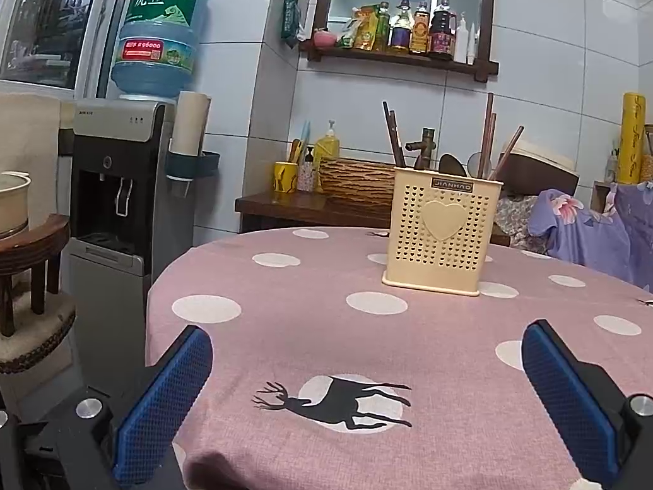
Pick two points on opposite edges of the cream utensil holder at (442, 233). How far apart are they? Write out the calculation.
Physical size ~ 13.0 cm
Edge pixels: (391, 225), (489, 239)
Apparent size = sqrt((489 - 391)**2 + (239 - 225)**2) = 99 px
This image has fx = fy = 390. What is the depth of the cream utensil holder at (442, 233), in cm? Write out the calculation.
Depth = focal length * physical size / apparent size = 390 * 13.0 / 99 = 51.2 cm
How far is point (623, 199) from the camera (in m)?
1.168
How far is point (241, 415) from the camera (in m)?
0.207
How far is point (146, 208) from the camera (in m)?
0.894
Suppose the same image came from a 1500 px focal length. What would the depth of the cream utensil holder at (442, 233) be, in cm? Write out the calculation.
Depth = focal length * physical size / apparent size = 1500 * 13.0 / 99 = 197.0 cm
